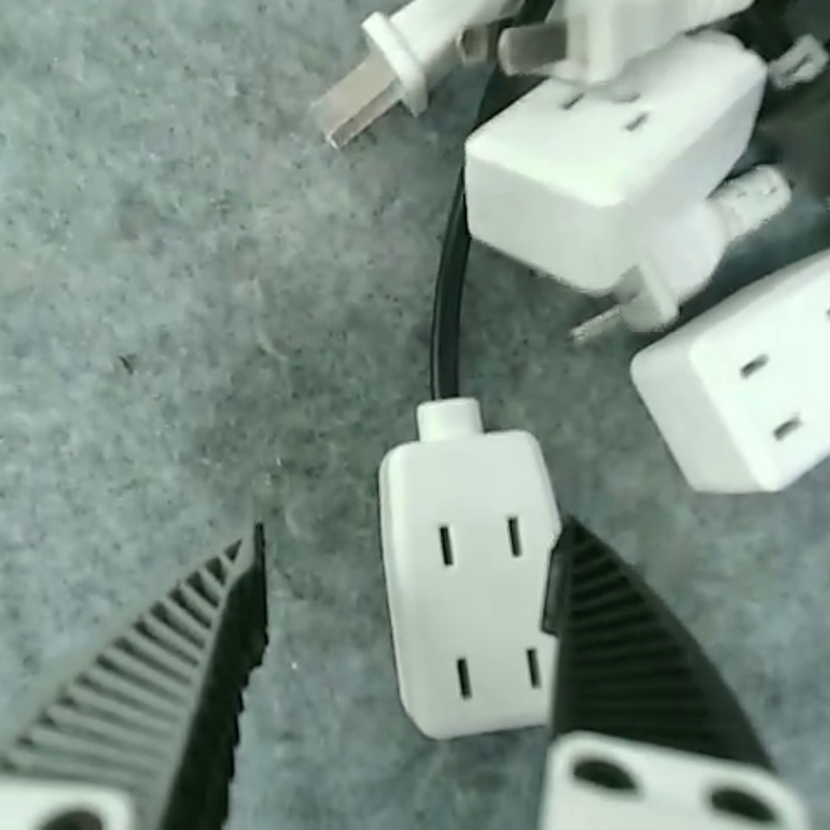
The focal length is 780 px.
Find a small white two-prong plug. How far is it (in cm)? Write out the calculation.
Position in the image: (469, 519)
Endpoints: (457, 399), (492, 729)
Apparent size = sqrt((492 - 457)**2 + (729 - 399)**2) = 332 px
Physical size ~ 4.8 cm
Distance from the camera = focal length * physical size / apparent size = 780 * 4.8 / 332 = 11.3 cm
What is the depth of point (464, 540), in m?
0.115
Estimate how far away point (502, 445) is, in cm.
11.8
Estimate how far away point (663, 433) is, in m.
0.129
